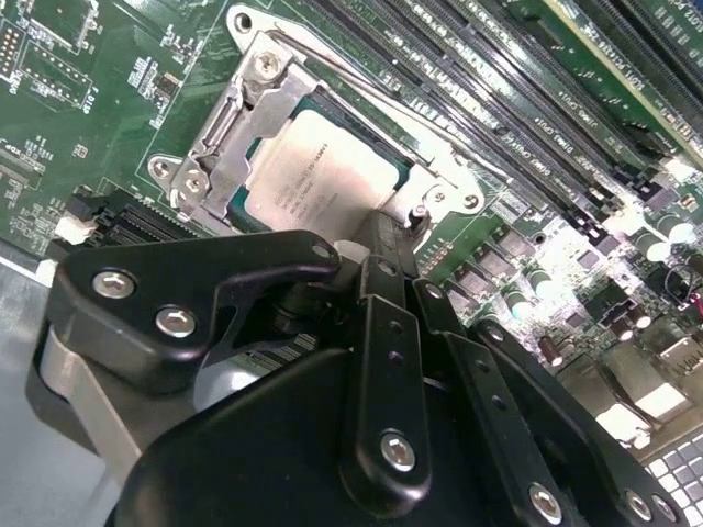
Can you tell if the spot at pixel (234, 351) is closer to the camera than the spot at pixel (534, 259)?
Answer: Yep.
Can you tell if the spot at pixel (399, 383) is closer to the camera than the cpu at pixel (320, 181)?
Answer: Yep.
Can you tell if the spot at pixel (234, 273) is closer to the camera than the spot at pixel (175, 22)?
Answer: Yep.
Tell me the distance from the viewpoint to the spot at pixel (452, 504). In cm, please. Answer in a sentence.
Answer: The spot at pixel (452, 504) lies at roughly 7 centimeters from the camera.
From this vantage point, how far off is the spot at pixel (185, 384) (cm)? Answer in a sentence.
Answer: The spot at pixel (185, 384) appears at a camera distance of 7 centimeters.
